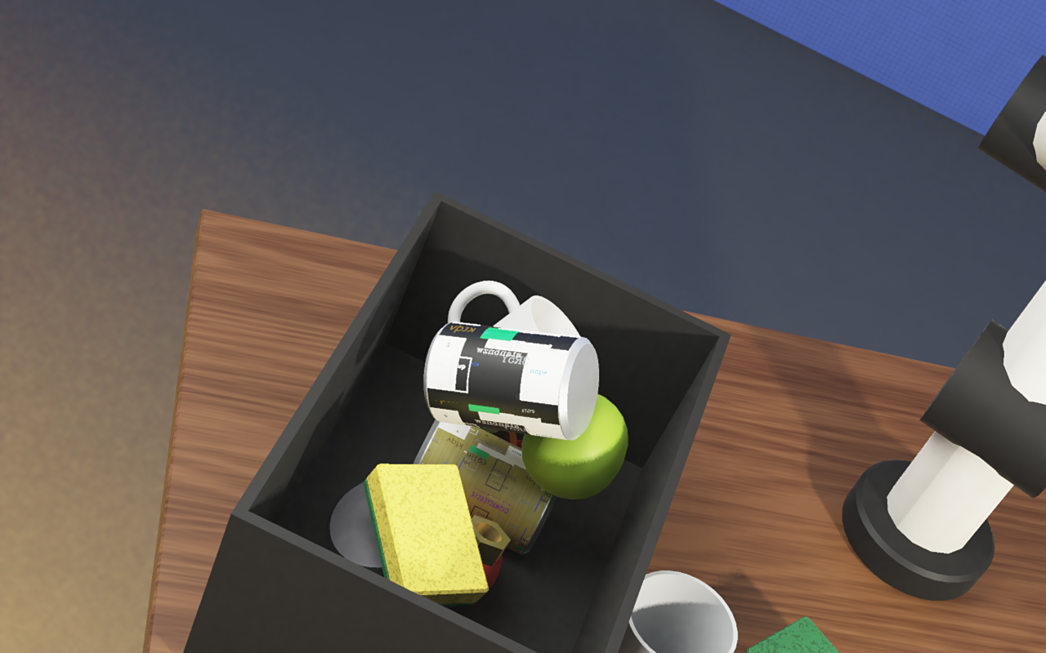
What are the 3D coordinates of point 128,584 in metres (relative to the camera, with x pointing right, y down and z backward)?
(-0.499, 0.328, -2.217)

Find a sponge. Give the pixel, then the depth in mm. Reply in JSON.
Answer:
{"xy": [426, 532], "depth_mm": 1213}

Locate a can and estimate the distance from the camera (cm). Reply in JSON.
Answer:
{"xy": [511, 380], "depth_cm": 122.6}

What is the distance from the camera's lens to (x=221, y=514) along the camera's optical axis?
131.3 cm

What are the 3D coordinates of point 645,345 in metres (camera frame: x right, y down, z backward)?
(0.099, 0.015, -1.404)

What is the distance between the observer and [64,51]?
2888 millimetres

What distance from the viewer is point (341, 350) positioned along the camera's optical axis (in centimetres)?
123.1

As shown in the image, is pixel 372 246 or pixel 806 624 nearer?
pixel 806 624

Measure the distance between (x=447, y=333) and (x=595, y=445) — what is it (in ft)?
0.45

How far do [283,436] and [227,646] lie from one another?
15.3 centimetres

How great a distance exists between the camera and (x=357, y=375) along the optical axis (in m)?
1.39

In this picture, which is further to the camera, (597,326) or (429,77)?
(429,77)

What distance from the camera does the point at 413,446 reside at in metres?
1.42

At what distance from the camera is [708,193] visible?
125.90 inches

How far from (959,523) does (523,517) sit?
387 mm

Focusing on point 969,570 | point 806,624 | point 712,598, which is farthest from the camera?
point 969,570

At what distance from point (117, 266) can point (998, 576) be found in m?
1.50

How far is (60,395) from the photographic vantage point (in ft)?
7.84

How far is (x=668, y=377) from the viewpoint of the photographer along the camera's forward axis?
1417 mm
